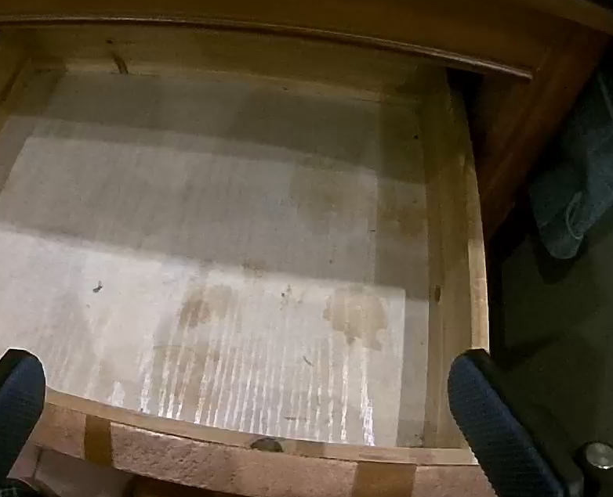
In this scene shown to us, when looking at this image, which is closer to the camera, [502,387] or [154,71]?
[502,387]

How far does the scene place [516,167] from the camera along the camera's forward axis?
0.893 ft

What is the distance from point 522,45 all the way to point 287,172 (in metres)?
0.187

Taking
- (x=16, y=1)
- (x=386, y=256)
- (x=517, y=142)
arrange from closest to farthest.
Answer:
(x=16, y=1)
(x=517, y=142)
(x=386, y=256)

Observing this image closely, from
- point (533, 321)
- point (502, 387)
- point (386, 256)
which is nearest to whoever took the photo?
point (502, 387)

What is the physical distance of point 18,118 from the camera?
1.095ft

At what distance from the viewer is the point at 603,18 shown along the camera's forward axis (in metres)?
0.144

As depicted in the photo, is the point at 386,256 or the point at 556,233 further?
the point at 386,256

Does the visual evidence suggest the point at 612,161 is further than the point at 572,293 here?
No

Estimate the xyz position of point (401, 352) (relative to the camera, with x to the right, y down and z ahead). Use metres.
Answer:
(0.058, 0.063, 0.284)

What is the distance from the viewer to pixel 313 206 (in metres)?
0.326

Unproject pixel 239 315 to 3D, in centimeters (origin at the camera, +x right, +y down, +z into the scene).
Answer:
(-4.0, 4.0, 28.5)

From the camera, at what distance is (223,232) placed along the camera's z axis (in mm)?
310

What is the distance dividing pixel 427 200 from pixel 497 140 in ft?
0.265

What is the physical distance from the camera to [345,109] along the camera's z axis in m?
0.370

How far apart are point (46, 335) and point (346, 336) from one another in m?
0.183

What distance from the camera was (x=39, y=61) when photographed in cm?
35.1

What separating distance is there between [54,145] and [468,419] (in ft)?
1.124

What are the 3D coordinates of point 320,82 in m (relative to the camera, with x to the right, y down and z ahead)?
(0.013, -0.133, 0.372)

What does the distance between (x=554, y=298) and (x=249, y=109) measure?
28.6 centimetres

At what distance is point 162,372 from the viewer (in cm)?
26.3

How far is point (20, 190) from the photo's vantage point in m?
0.306

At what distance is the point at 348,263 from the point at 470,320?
102 millimetres
